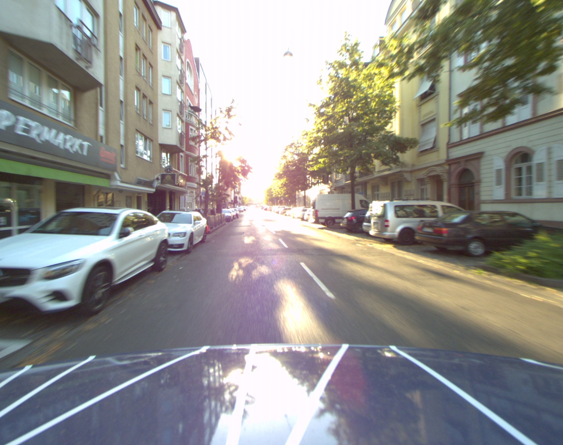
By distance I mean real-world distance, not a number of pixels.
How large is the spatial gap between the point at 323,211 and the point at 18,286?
64.8 feet

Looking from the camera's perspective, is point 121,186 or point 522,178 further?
point 522,178

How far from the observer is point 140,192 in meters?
14.2

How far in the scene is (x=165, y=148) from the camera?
21440 millimetres

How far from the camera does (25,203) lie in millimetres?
9008

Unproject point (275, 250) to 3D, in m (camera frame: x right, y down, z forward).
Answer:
(-0.31, 1.08, 10.61)

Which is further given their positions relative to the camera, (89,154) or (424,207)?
(424,207)

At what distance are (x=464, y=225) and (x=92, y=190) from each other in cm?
1461

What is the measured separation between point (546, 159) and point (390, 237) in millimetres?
7383

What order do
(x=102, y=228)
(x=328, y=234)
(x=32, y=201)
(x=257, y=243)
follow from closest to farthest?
(x=102, y=228), (x=32, y=201), (x=257, y=243), (x=328, y=234)

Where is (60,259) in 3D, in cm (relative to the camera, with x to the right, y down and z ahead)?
(-322, 54, 364)

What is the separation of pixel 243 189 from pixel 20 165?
46.4 m

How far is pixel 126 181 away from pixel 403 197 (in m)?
20.7

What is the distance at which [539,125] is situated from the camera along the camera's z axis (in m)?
12.6

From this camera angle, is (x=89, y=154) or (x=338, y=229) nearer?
(x=89, y=154)

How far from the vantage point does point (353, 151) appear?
18.1 metres

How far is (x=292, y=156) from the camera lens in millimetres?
40488

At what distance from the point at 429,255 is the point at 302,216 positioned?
23.6 meters

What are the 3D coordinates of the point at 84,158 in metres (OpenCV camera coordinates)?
(-7.20, -2.32, 9.03)

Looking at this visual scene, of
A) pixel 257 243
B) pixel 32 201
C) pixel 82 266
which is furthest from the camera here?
pixel 257 243

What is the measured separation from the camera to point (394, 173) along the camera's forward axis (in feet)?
74.7

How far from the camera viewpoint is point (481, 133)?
1550 centimetres

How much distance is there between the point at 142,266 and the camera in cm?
556
